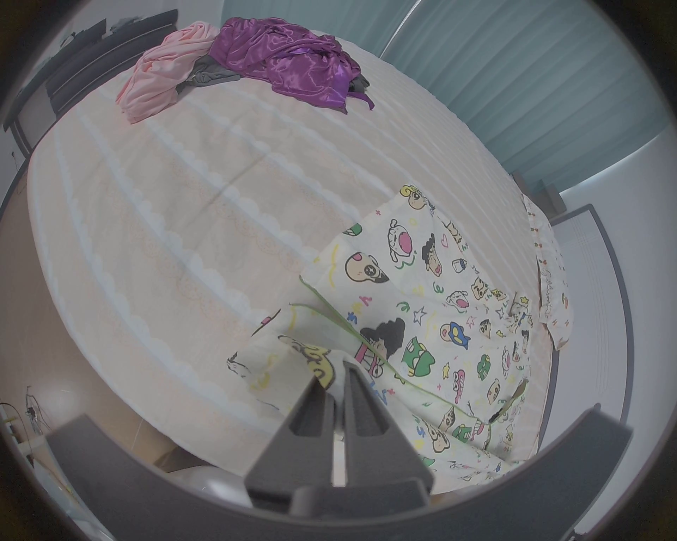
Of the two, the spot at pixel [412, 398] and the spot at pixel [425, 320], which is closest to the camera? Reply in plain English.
The nearer one is the spot at pixel [412, 398].
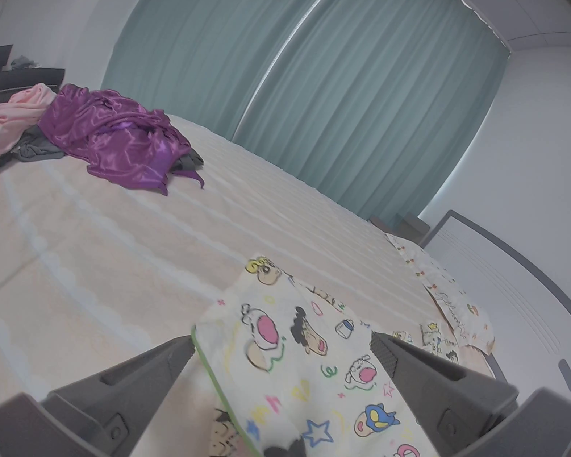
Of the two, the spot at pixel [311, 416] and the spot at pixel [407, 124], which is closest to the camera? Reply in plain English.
The nearer one is the spot at pixel [311, 416].
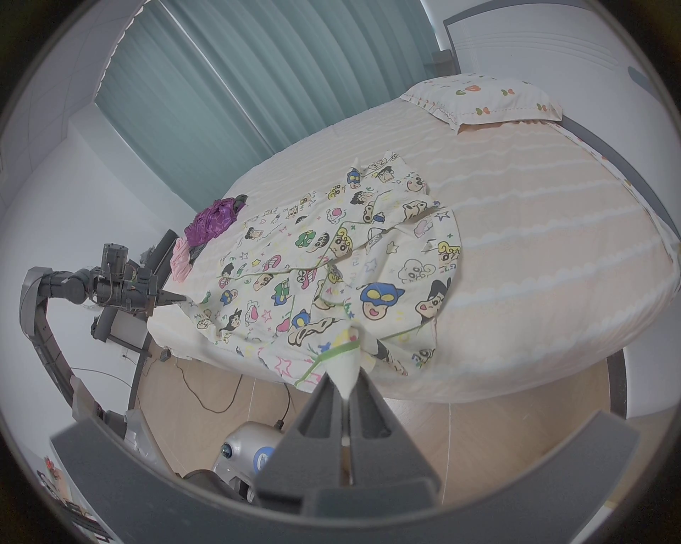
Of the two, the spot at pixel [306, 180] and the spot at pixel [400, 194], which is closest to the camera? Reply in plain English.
The nearer one is the spot at pixel [400, 194].
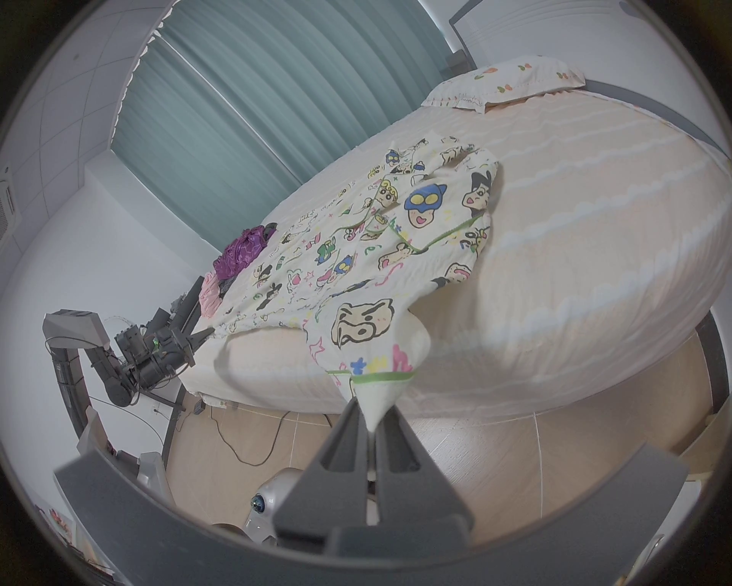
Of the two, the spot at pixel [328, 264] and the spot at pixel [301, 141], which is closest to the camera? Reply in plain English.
The nearer one is the spot at pixel [328, 264].
